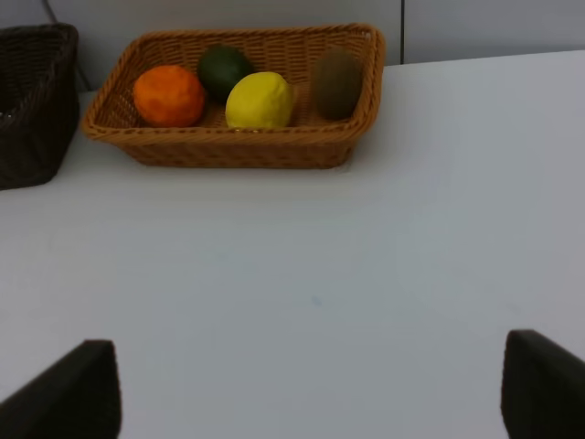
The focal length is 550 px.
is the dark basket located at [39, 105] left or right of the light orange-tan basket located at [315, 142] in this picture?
Left
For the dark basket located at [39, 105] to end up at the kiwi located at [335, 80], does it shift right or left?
Right
